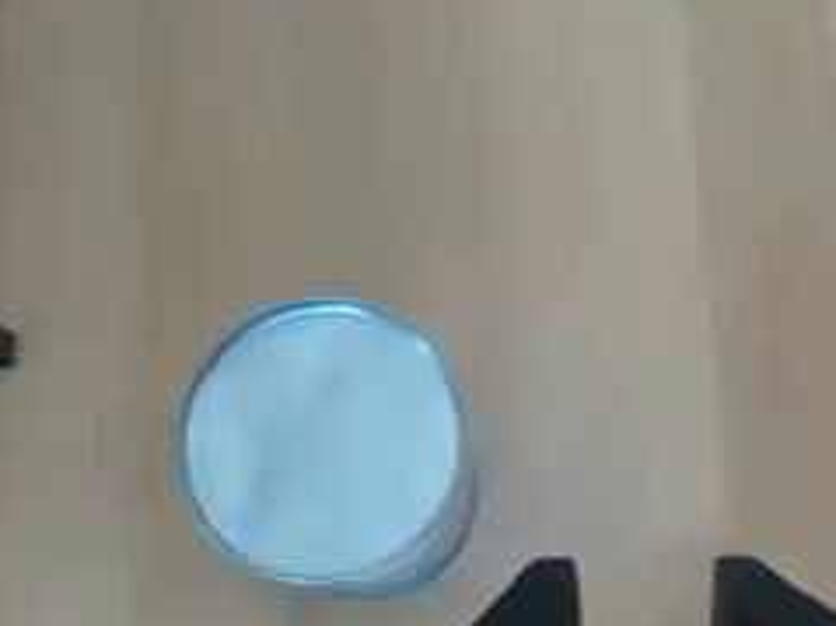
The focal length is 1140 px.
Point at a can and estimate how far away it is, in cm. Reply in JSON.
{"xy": [323, 431], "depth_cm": 27.0}
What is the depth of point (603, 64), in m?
0.389
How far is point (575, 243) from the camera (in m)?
0.376
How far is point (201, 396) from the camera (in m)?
0.271
